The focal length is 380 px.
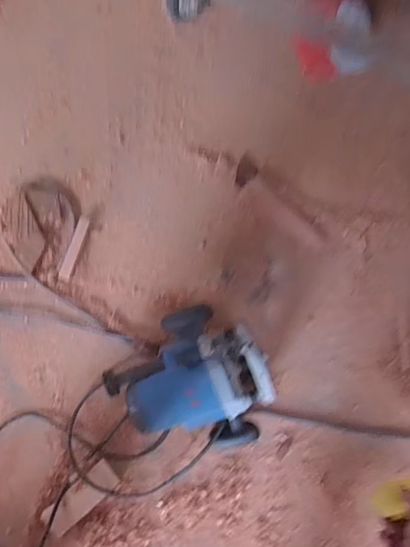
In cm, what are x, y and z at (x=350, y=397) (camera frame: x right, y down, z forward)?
(29.7, 25.2, 76.9)

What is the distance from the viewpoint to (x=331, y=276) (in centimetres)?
81.2

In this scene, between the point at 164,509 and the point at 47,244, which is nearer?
the point at 164,509

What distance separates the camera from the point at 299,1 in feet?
2.959

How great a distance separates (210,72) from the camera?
3.008 ft

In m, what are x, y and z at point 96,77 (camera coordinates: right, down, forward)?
(-0.258, -0.463, 0.893)

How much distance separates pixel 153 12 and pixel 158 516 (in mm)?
1115

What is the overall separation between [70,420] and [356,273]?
66.4 cm

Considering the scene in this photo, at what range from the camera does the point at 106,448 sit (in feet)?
2.412

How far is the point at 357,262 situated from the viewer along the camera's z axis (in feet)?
2.705

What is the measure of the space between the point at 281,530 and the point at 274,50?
1050 millimetres

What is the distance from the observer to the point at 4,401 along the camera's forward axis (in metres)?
0.757

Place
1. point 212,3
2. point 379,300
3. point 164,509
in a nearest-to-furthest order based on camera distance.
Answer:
point 164,509, point 379,300, point 212,3

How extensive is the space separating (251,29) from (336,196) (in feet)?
1.529

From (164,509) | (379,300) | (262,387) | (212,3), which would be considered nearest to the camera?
(262,387)

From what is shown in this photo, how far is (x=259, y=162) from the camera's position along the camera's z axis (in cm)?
85.2

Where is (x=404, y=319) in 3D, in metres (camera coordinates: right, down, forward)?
(0.422, 0.097, 0.795)

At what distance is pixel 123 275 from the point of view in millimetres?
816

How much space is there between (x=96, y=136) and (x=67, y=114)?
8.7cm

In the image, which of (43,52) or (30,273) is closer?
(30,273)

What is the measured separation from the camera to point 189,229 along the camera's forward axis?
839 millimetres

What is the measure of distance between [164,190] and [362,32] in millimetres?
603
